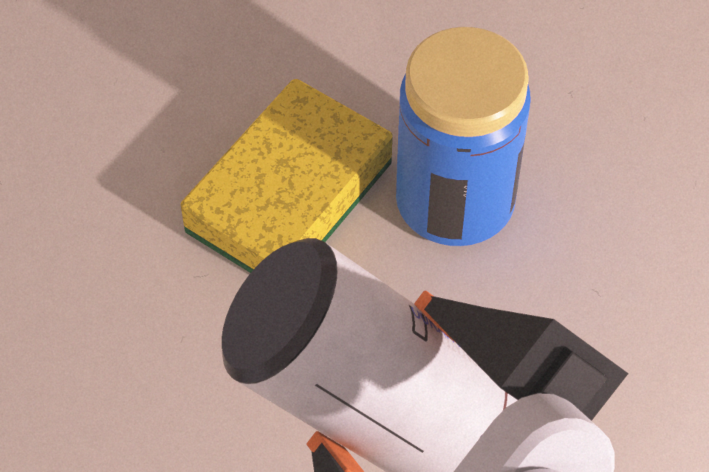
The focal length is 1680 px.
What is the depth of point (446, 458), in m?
0.692
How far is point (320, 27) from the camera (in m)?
1.039
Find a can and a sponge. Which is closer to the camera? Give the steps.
Can: pixel (357, 361), depth ≈ 65.7 cm
Sponge: pixel (287, 177), depth ≈ 94.4 cm
Compare the depths: 65.7 < 94.4
Closer to the camera: can
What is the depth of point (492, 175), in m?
0.893
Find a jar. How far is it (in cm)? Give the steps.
Location: (461, 135)
Edges: (398, 134), (524, 138)
Size in pixels = sqrt((524 - 398)^2 + (138 - 134)^2) = 126 px
Actual size ≈ 6.7 cm
Depth = focal length * actual size / size in pixels = 1680 * 6.7 / 126 = 89.3 cm
